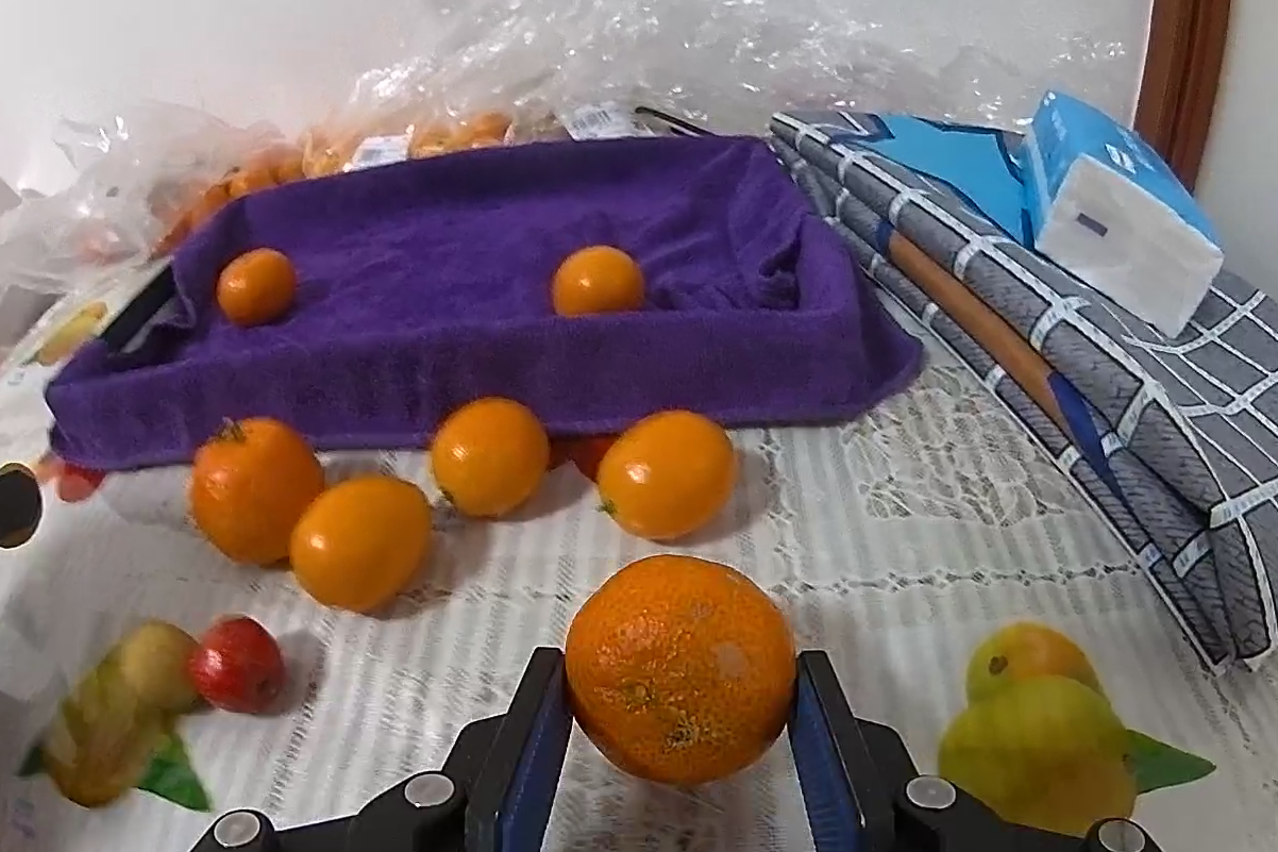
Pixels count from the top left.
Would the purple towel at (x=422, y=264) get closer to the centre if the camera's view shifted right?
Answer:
no
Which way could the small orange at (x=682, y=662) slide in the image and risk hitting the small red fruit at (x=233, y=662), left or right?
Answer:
left
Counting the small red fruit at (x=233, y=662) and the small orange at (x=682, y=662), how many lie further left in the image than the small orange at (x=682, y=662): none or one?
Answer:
one
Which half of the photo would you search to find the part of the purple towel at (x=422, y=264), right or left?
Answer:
left
